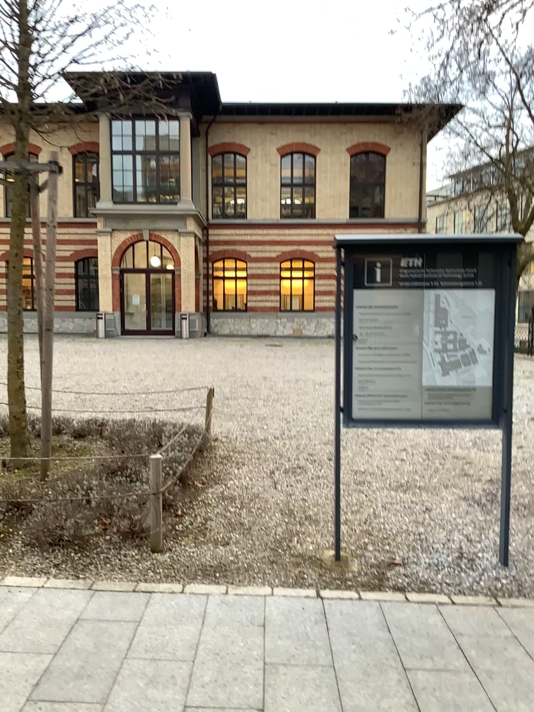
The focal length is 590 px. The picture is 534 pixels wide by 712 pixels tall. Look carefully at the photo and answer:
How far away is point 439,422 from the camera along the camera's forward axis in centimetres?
356

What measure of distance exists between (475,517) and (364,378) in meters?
1.53

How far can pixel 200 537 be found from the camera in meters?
3.88

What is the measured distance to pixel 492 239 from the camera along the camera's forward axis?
136 inches

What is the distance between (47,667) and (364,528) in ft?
7.63

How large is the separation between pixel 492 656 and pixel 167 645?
1449 millimetres

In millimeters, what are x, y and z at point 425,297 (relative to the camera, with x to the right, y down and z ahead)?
(965, -306, 3562)

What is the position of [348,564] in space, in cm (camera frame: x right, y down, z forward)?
(49, 131, 357)

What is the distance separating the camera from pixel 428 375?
360 cm

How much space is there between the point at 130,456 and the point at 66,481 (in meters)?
0.70

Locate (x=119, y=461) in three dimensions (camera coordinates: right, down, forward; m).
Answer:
(-1.20, 0.93, 4.83)

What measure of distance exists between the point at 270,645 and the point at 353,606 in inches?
23.9

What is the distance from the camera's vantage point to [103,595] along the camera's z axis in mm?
3066

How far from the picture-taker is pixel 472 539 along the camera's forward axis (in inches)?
154

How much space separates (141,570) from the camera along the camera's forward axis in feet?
11.0

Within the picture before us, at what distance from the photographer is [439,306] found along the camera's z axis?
11.7 feet

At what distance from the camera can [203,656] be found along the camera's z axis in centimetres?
253

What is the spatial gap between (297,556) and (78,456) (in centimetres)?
216
